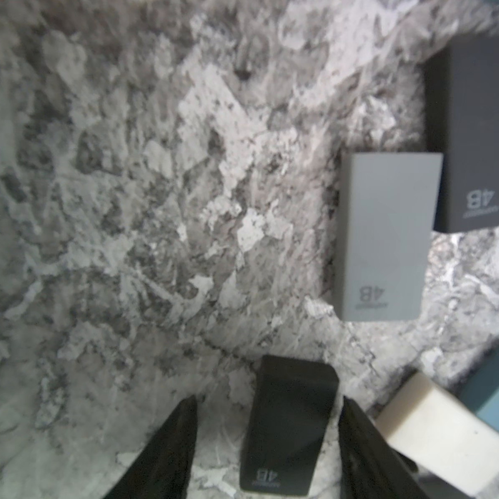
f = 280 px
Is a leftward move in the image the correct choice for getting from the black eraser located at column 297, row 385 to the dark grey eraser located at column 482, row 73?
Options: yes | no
no
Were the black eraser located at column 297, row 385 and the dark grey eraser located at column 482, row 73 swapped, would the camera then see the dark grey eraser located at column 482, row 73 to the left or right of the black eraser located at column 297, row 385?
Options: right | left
left
